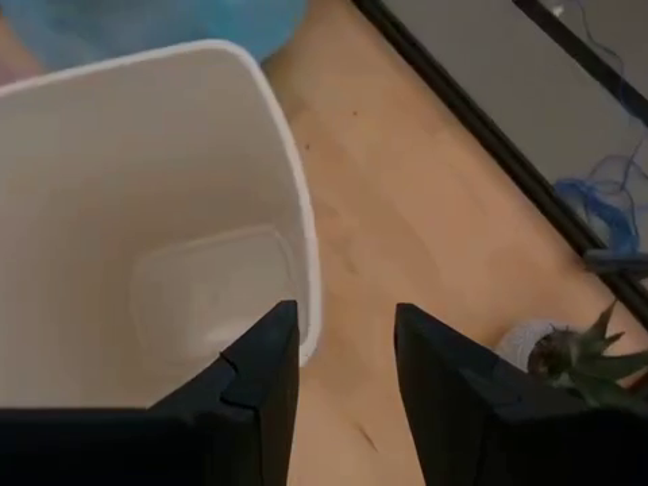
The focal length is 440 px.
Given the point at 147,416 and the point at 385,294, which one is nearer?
the point at 147,416

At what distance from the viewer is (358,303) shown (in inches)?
20.29

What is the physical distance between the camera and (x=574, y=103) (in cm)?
156.3

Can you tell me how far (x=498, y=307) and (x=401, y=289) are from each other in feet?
0.370

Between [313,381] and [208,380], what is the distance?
17.51 inches

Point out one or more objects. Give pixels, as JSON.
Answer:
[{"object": "small potted plant", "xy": [574, 354]}]

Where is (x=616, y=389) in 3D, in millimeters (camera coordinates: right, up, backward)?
(265, -133, -405)

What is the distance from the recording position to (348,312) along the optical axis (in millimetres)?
512

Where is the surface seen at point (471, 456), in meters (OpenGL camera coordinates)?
(0.022, -0.032, -0.065)

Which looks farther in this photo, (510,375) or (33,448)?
(510,375)

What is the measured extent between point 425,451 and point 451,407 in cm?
1.9

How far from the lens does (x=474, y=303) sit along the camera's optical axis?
1.689ft

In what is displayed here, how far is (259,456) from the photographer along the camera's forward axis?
6.1cm

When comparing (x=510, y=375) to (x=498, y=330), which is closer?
(x=510, y=375)

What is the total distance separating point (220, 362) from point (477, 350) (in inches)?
1.74

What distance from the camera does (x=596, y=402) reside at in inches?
15.40

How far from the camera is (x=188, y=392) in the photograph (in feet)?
0.201

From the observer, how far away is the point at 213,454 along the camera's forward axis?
41 mm
